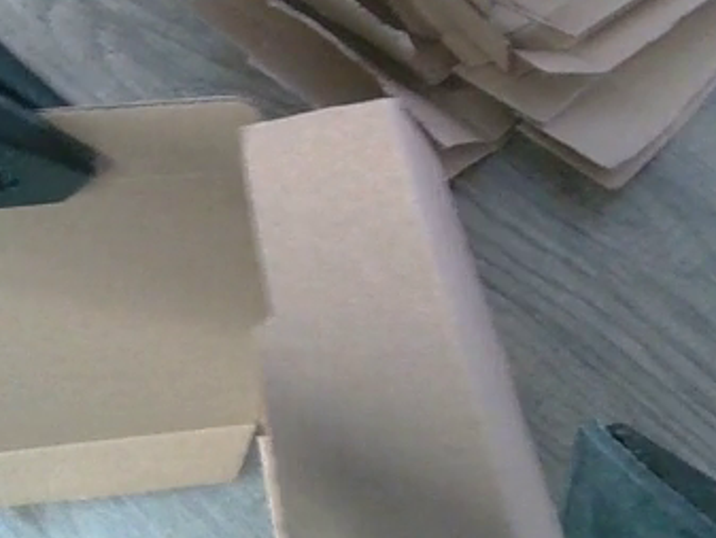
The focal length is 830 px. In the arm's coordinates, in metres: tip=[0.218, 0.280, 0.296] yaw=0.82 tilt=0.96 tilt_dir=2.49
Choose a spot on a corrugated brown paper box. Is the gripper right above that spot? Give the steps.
Corrugated brown paper box: at (86, 330)
Where the gripper would land: (298, 507)
Gap right in the picture ~ -0.068 m
Gap up in the picture ~ 0.058 m
Picture right, in the arm's axes = (cos(yaw), sin(yaw)) = (cos(0.82), sin(0.82)) = (0.682, 0.731)
Picture up, in the arm's axes = (-sin(yaw), cos(yaw)) = (-0.731, 0.682)
Move = gap right * picture right + gap up * picture up = -0.068 * (0.682, 0.731) + 0.058 * (-0.731, 0.682) = (-0.089, -0.010) m
Target = tip + move = (0.218, 0.280) + (-0.089, -0.010) = (0.129, 0.270) m
Length of the move = sqrt((-0.089)**2 + (-0.010)**2) = 0.090 m
Lined up (within 0.02 m)? 0.090 >= 0.02, so no
